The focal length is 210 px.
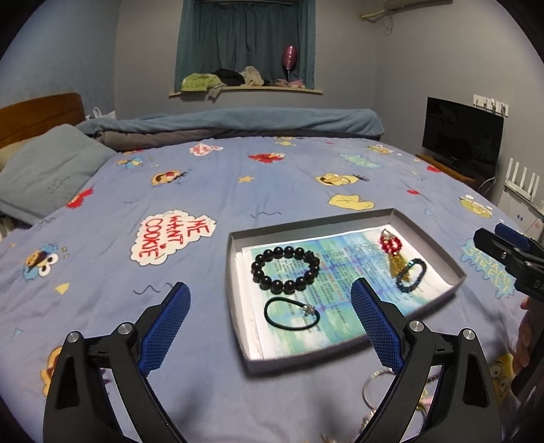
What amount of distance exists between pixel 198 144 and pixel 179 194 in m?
0.502

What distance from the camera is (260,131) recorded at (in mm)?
1055

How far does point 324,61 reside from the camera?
1.808 meters

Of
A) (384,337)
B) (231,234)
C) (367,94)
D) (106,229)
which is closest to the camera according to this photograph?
(384,337)

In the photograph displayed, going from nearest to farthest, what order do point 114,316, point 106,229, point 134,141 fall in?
point 114,316 < point 106,229 < point 134,141

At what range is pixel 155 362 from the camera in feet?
0.203

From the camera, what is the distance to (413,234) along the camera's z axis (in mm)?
303

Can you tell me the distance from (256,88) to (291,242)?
7.000 ft

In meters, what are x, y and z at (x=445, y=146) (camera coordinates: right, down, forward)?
(1.306, -0.572, 1.130)

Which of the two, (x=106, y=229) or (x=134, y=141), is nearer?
(x=106, y=229)

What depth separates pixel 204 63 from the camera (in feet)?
6.580

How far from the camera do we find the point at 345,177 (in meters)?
0.577

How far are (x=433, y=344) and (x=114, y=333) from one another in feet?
0.397

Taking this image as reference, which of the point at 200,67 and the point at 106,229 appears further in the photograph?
the point at 200,67

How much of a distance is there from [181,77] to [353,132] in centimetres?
179.2

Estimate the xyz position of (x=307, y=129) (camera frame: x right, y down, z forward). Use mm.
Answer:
(193, -500, 1075)

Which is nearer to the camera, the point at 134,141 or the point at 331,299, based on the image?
the point at 331,299

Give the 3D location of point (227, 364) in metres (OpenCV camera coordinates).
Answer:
(-0.043, 0.137, 0.168)

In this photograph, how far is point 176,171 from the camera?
0.620 meters

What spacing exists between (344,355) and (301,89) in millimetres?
2407

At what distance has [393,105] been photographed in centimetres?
172.8

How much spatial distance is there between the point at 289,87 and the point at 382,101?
1068 millimetres

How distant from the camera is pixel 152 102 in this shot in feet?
5.604
